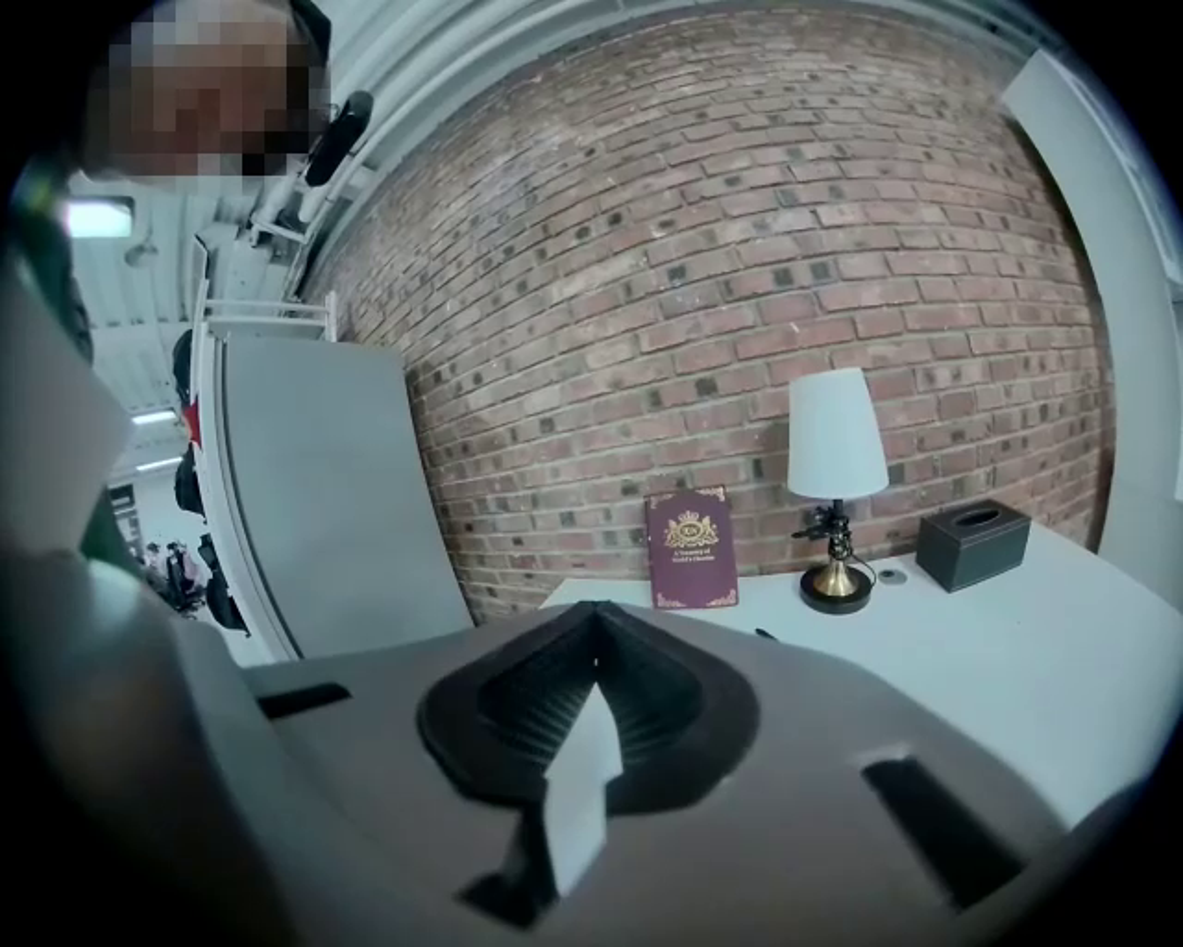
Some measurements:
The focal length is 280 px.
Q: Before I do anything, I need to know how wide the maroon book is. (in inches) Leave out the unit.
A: 6.0
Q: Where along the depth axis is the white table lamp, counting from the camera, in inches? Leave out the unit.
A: 12.1
